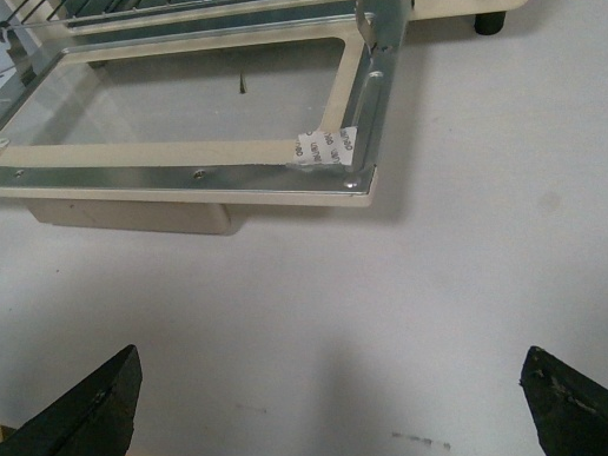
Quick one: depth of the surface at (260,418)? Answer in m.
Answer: 0.192 m or so.
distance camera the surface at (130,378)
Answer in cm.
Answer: It's about 9.1 cm away.
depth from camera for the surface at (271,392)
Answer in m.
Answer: Roughly 0.198 m.
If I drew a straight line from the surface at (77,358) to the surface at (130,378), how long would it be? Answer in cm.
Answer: Just about 16.7 cm.
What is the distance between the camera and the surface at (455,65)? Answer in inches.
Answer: Approximately 12.1 in.
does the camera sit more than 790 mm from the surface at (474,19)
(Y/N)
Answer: N
